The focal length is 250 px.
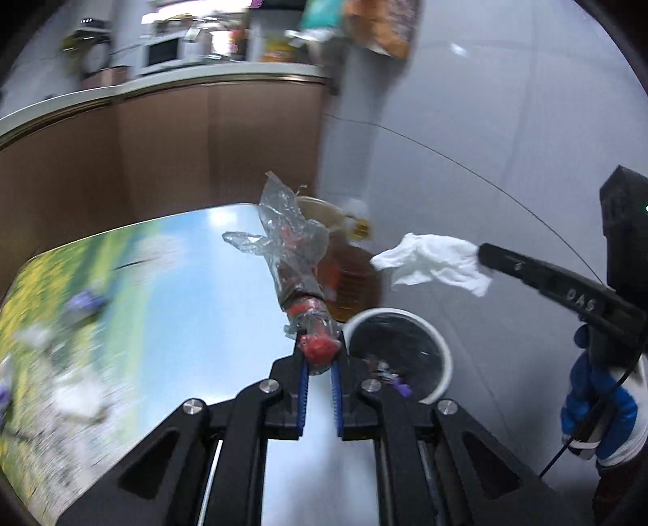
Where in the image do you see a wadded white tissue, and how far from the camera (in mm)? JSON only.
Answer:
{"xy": [433, 263], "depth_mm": 196}

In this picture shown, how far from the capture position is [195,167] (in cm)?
90.1

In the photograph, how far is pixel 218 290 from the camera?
11.17 inches

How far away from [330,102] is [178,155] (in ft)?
2.164

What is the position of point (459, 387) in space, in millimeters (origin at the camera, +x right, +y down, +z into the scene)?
(310, 258, 451)

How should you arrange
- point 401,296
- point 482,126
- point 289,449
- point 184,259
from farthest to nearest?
1. point 401,296
2. point 482,126
3. point 184,259
4. point 289,449

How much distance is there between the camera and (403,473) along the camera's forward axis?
0.140 ft

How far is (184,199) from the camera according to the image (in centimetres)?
98.4

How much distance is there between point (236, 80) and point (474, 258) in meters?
1.005

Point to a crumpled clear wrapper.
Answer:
(292,259)

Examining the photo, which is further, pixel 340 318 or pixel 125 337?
pixel 340 318

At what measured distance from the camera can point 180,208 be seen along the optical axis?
100.3 cm

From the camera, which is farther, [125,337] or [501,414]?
[501,414]

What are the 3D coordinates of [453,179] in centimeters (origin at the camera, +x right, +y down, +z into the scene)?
(28.9, -20.4, 46.0)

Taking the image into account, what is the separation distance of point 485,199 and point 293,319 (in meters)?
0.444

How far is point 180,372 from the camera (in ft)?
0.648

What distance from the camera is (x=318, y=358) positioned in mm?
101

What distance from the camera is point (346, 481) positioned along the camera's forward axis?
145 millimetres

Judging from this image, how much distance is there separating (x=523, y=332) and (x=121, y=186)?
140.2 centimetres
